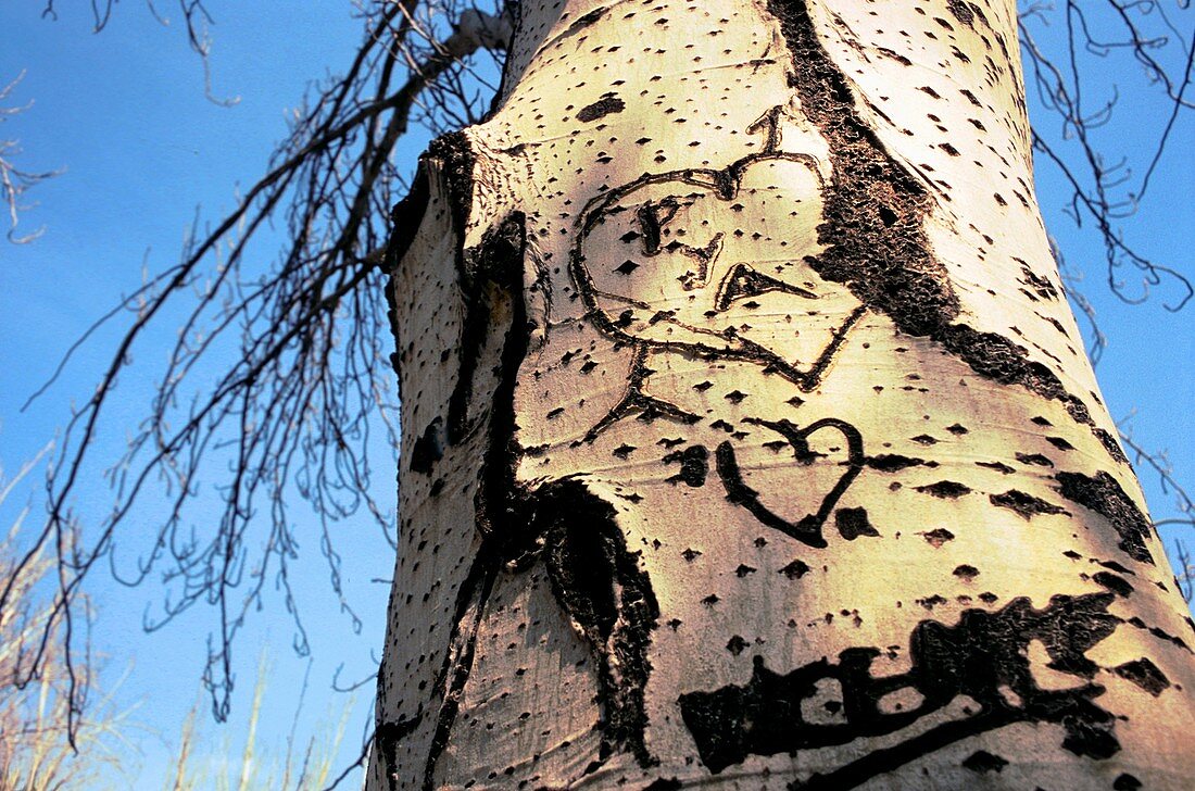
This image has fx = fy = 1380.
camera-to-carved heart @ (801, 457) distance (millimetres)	740
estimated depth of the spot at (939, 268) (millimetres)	831
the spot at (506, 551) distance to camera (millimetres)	788
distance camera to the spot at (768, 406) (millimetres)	762
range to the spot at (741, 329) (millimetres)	799
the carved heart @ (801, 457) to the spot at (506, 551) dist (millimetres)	177
